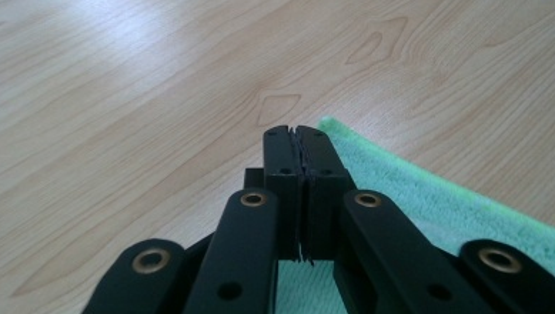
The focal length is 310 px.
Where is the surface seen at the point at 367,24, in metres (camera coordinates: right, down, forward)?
(0.058, -0.085, 0.199)

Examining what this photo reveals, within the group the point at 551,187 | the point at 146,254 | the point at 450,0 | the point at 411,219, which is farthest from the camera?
the point at 450,0

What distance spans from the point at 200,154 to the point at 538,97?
7.44 inches

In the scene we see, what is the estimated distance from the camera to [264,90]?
0.172 meters

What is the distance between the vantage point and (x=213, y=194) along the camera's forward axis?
142 mm

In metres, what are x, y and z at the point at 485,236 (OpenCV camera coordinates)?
(0.079, 0.030, 0.119)

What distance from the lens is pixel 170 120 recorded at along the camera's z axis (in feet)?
0.527

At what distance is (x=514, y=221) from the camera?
0.397 ft

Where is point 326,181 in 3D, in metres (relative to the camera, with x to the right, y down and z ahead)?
(0.014, 0.007, 0.087)

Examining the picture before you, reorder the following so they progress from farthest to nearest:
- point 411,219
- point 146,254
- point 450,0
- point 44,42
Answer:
point 450,0 → point 44,42 → point 411,219 → point 146,254

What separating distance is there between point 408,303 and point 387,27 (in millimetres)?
189

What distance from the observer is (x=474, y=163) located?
154 mm

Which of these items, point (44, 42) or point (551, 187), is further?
point (44, 42)

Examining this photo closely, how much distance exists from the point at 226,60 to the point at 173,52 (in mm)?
33

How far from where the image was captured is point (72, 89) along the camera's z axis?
16.9 cm

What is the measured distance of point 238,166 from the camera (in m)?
0.149

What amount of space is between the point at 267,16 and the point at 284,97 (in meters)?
0.068

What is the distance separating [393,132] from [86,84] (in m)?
0.170

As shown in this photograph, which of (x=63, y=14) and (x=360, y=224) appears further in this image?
(x=63, y=14)

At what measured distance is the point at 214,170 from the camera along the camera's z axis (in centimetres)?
14.8

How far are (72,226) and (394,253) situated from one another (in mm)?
135

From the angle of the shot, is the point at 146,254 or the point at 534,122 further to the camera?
the point at 534,122

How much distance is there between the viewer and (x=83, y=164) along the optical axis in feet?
0.484
